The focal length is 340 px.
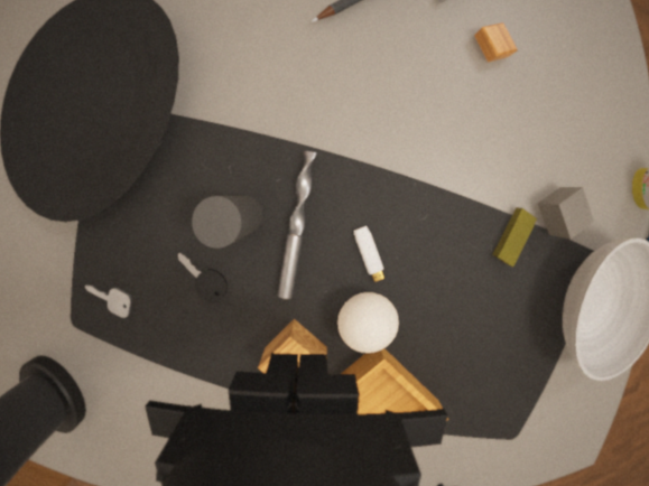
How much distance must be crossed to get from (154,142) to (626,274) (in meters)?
0.431

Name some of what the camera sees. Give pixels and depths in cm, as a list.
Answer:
- cube [566,212]: 21.7 cm
- ball [368,323]: 21.6 cm
- block [515,236]: 24.0 cm
- plug [369,253]: 24.5 cm
- key [206,281]: 25.0 cm
- cylinder [225,220]: 18.0 cm

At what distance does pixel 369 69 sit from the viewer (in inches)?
9.23

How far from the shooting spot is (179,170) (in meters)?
0.242

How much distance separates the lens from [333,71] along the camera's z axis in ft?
0.769

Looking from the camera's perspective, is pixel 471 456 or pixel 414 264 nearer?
pixel 414 264

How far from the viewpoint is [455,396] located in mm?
270

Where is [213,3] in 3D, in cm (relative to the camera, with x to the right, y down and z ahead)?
(-9.1, -19.7, 22.4)

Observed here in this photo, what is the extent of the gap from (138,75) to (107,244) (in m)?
0.143

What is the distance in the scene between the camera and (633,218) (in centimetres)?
25.1

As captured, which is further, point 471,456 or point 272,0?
point 471,456

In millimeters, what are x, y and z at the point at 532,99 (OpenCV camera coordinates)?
(177, -123, 236)

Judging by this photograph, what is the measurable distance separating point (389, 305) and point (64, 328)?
30.5cm

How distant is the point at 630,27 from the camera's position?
0.722ft

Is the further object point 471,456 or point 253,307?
point 471,456

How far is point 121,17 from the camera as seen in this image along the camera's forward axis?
0.211m

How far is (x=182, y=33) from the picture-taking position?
22.8 cm

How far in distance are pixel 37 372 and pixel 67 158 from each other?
0.219 m
